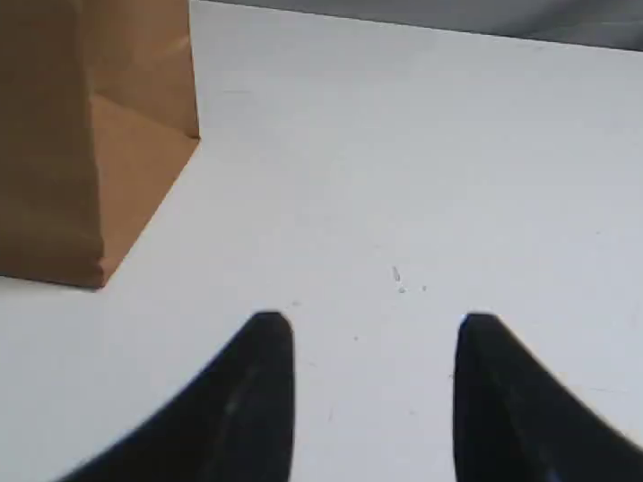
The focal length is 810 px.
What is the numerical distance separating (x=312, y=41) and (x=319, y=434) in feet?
1.155

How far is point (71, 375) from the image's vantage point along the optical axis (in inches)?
12.64

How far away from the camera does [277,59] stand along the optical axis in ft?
1.817

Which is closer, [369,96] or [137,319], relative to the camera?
[137,319]

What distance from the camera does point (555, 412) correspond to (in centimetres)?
8.7

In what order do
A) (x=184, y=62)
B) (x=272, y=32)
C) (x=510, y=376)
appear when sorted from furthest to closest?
(x=272, y=32)
(x=184, y=62)
(x=510, y=376)

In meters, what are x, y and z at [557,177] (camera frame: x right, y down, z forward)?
(0.134, -0.036, 0.456)

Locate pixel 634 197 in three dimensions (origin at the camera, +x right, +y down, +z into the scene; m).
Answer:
(0.175, -0.024, 0.446)

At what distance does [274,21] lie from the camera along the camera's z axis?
609 millimetres

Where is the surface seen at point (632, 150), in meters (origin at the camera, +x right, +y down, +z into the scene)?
(0.191, -0.056, 0.489)

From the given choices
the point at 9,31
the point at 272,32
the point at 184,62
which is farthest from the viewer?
the point at 272,32

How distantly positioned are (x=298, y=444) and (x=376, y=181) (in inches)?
7.07

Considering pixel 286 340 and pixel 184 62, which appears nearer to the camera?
pixel 286 340

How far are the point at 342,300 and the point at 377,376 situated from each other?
0.046 meters

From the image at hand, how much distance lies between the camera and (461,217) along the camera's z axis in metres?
0.419

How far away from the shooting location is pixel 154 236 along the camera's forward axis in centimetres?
39.0

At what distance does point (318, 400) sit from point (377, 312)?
0.056 metres

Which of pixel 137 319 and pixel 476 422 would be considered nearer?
pixel 476 422

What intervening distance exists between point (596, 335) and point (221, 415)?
299 millimetres

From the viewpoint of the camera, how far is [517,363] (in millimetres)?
98

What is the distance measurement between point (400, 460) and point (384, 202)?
16.0 centimetres

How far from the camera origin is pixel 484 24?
1.085 meters

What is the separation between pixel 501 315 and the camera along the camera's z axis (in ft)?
1.183
